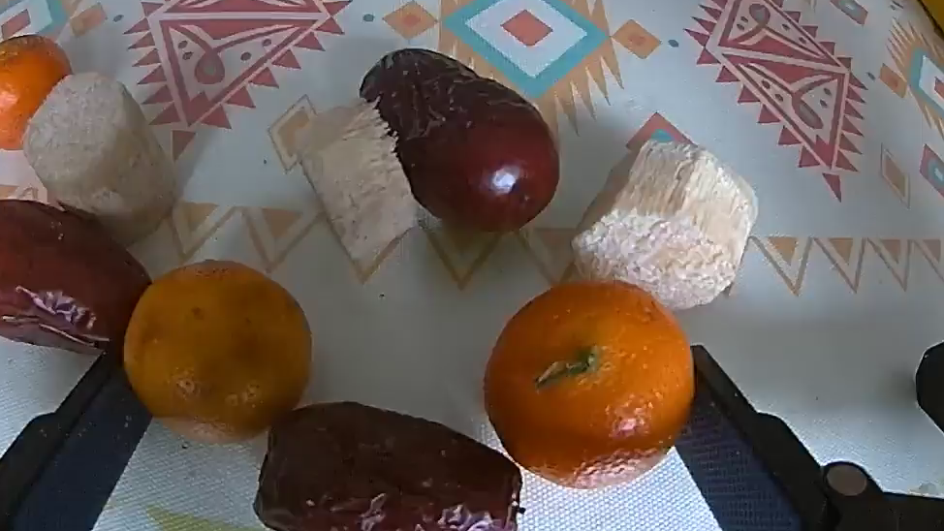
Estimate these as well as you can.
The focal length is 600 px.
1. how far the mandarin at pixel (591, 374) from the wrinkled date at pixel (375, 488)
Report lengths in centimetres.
3.7 cm
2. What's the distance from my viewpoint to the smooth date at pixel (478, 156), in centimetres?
11.3 cm
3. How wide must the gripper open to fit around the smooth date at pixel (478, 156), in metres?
0.029 m
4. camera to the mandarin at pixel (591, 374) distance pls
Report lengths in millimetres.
86 mm
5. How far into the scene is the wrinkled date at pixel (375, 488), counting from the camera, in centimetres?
8.0 cm
